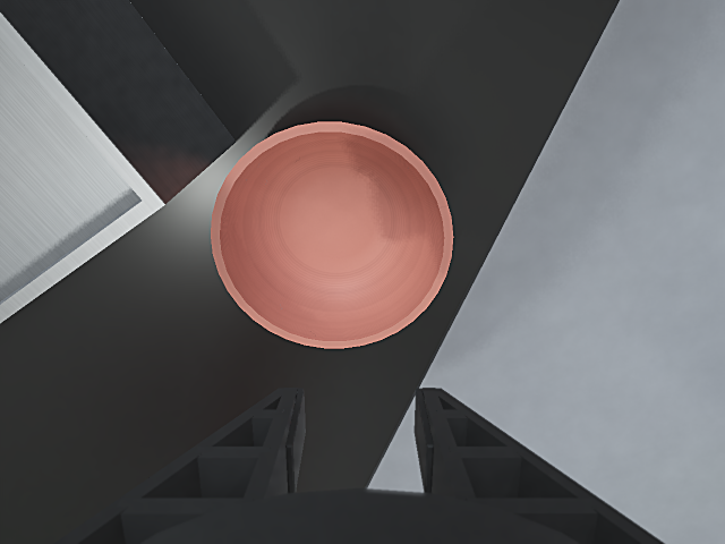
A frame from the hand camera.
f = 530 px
viewer distance to the surface at <673, 438>: 105.2 cm
distance camera to the bowl near <332, 235>: 20.1 cm
estimated depth of the surface at <523, 7>: 17.3 cm
